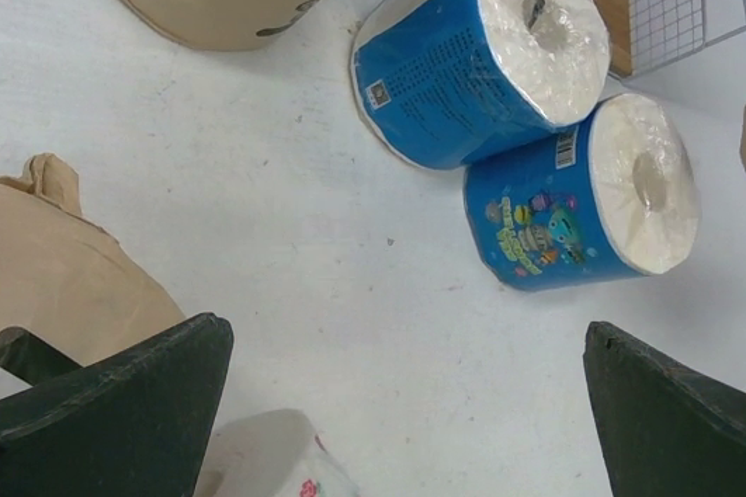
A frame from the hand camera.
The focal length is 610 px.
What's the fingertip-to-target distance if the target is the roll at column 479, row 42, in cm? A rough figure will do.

18 cm

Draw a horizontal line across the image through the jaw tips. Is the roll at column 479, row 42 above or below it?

above

